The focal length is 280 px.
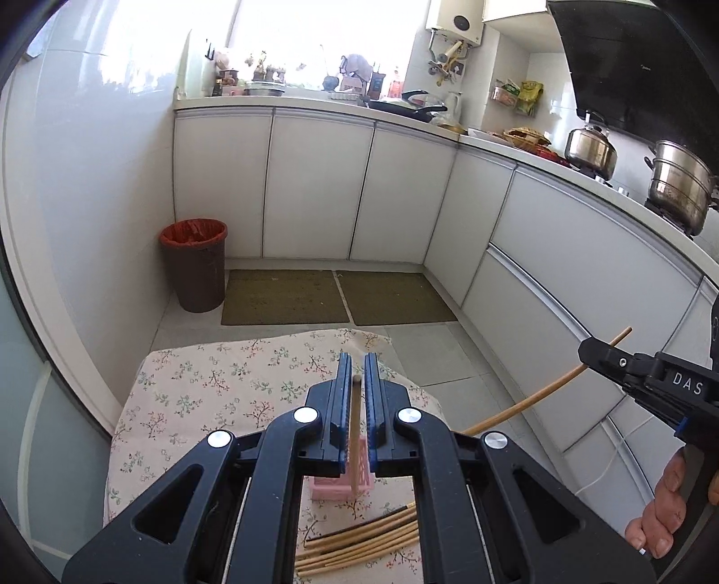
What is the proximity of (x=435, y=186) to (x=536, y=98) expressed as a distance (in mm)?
925

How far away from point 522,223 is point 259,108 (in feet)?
3.350

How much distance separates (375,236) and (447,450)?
126.0cm

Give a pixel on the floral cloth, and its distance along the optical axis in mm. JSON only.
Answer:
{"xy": [202, 391], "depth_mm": 430}

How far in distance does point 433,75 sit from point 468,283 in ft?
4.376

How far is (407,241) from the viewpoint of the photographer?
134.1cm

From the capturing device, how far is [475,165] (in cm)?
99.8

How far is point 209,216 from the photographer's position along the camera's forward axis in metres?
1.009

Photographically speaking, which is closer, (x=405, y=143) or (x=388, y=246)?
(x=405, y=143)

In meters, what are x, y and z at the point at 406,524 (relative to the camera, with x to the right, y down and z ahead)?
(0.070, 0.345, 0.304)

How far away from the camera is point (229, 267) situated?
119.4 centimetres

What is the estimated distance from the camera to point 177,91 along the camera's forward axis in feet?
2.116

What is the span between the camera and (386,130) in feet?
3.235

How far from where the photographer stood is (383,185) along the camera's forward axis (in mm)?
1132

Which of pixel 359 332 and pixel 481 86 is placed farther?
pixel 481 86

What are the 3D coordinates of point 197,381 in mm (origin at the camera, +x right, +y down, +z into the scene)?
(-307, 165, 442)

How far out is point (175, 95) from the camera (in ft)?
2.127

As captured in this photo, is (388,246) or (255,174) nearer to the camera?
(255,174)
